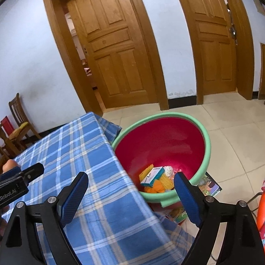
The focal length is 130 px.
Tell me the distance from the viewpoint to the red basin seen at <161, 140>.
41 cm
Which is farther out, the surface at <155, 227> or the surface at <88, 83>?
the surface at <88, 83>
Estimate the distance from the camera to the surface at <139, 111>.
155 cm
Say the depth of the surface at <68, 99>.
139 cm
